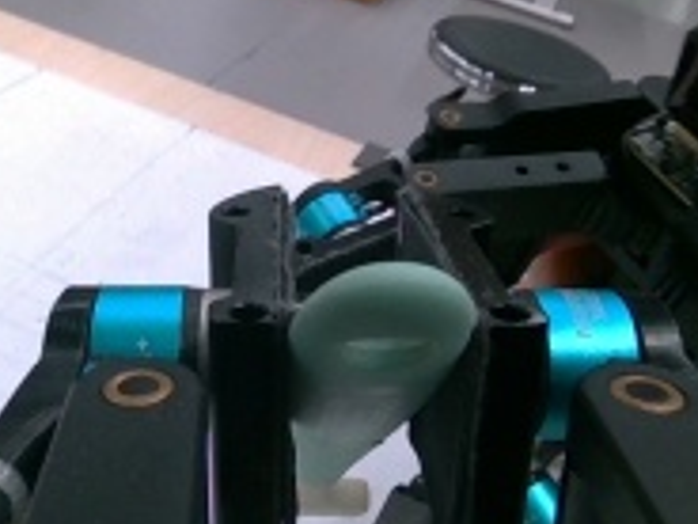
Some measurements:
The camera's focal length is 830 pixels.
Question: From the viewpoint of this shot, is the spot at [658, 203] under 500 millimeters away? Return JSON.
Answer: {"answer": true}

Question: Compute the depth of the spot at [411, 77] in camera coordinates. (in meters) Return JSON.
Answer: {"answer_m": 2.443}

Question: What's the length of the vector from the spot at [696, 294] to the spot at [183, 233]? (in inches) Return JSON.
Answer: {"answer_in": 13.0}

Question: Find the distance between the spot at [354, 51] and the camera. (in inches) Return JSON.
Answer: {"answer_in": 98.9}

